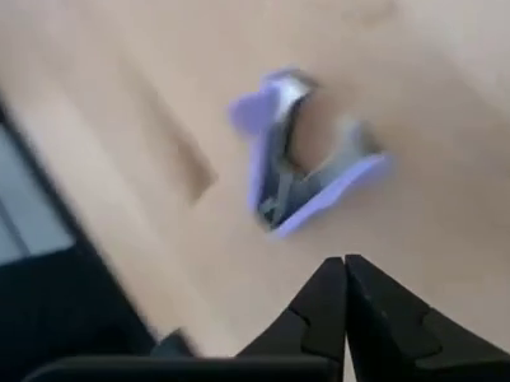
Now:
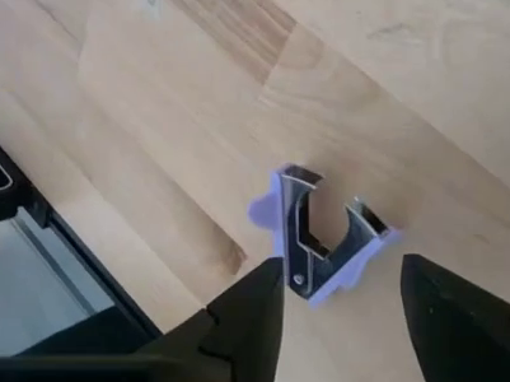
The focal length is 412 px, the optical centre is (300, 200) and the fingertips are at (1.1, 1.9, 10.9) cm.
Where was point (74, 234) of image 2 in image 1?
[24, 138]
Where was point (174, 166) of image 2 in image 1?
[154, 69]
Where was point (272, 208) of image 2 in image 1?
[258, 113]
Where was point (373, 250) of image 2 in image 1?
[355, 175]
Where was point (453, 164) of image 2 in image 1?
[460, 97]
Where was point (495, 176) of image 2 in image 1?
[502, 114]
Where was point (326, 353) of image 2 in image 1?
[277, 290]
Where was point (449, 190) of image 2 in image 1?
[450, 124]
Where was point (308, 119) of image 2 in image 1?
[314, 29]
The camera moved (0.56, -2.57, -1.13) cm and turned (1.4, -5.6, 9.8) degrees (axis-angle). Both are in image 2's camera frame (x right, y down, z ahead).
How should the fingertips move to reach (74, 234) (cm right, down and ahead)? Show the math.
In image 1: (24, 138)
Lens distortion: small
With the camera's turn undone = (24, 138) rotated by (-1.4, 5.6, -9.8) degrees = (74, 193)
Disparity in y = 193 - 234 = -41 px
Pixels from centre = 193 - 200 = -7 px
Depth = (focal length · move down - pixels from centre · move ahead) / disparity = (412 · (-2.57) - (-7) · (-1.13)) / (-41) = (-1058.84 - 7.91) / (-41) = -1066.75 / (-41) = 26.0 cm
Right of the camera ≈ -14.4 cm
Down from the camera ≈ 2.2 cm
Offset = (right, down, depth) - fingertips = (-14.4, 2.2, 26.0) - (1.1, 1.9, 10.9) = (-15.5, 0.3, 15.1) cm
Between the fingers? no
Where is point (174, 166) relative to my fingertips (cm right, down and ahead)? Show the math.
In image 1: (154, 69)
Lens distortion: small
With the camera's turn undone = (154, 69) rotated by (-1.4, 5.6, -9.8) degrees = (180, 106)
Disparity in y = 106 - 166 = -60 px
Pixels from centre = 106 - 200 = -94 px
Depth = (focal length · move down - pixels from centre · move ahead) / disparity = (412 · (-2.57) - (-94) · (-1.13)) / (-60) = (-1058.84 - 106.22) / (-60) = -1165.06 / (-60) = 19.4 cm
Right of the camera = (x - centre x) · depth / focal length = (174 - 300) · 19.4 / 412 = -5.9 cm
Down from the camera = (y - centre y) · depth / focal length = (166 - 200) · 19.4 / 412 = -1.6 cm
Offset = (right, down, depth) - fingertips = (-5.9, -1.6, 19.4) - (1.1, 1.9, 10.9) = (-7.0, -3.5, 8.5) cm
Between the fingers? no
